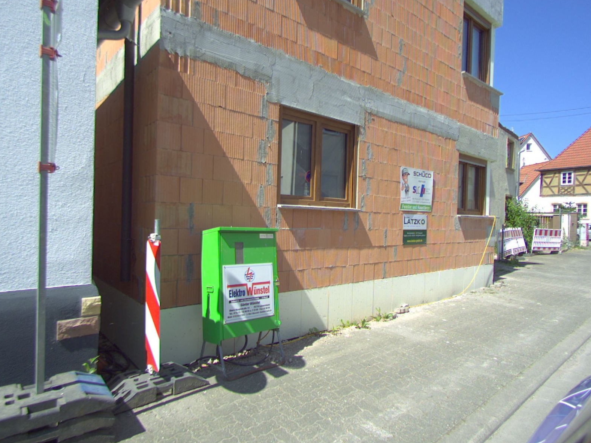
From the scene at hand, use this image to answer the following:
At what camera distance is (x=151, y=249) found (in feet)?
9.78

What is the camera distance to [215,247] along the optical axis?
342 cm

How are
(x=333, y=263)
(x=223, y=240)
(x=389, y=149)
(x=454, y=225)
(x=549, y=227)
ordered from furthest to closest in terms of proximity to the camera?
(x=549, y=227) → (x=454, y=225) → (x=389, y=149) → (x=333, y=263) → (x=223, y=240)

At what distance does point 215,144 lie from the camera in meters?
3.92

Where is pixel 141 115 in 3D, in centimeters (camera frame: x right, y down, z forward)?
(-162, -108, 382)

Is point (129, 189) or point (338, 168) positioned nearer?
point (129, 189)

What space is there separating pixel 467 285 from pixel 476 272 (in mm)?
567

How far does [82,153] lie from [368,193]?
4018 mm

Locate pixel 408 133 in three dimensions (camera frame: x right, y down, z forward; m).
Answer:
(1.87, -1.40, 6.32)

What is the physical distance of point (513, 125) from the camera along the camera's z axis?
1825 centimetres

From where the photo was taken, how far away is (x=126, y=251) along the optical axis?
13.5 ft

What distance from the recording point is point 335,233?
5.19 m

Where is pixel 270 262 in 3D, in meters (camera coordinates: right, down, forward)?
(-0.30, 0.47, 4.43)

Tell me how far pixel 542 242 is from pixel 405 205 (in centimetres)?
1347

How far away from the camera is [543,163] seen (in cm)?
4580

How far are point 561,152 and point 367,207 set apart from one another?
135 ft

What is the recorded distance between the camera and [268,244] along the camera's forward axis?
4.42 m

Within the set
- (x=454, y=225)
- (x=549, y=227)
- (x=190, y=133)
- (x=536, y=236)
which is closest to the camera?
(x=190, y=133)

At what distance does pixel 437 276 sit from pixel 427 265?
442 millimetres

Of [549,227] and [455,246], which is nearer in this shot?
[455,246]

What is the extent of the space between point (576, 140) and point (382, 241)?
41671 mm

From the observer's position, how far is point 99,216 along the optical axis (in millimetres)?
3037
